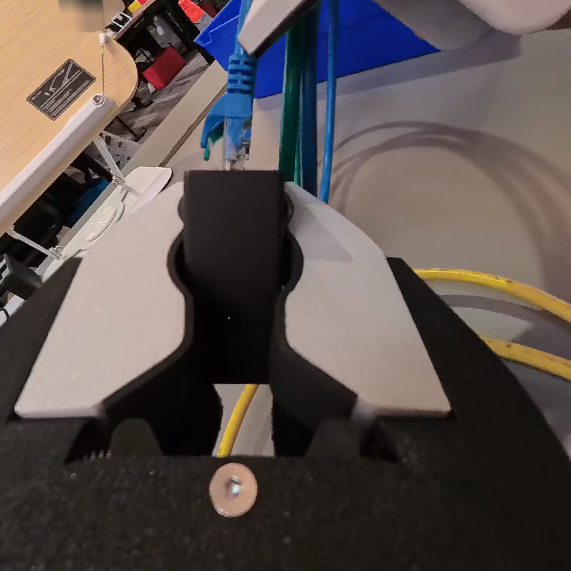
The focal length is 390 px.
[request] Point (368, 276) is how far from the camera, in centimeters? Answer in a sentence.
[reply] The depth of point (368, 276) is 9.2 centimetres.
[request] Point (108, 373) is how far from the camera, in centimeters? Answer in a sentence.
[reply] The depth of point (108, 373) is 6.8 centimetres.
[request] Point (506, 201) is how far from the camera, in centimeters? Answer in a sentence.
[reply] The depth of point (506, 201) is 20.5 centimetres.
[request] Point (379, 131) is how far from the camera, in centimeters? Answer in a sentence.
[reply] The depth of point (379, 131) is 29.2 centimetres.
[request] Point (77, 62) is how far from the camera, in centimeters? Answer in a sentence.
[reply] The depth of point (77, 62) is 38.6 centimetres.
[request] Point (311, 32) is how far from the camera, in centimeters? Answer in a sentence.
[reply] The depth of point (311, 32) is 11.6 centimetres.
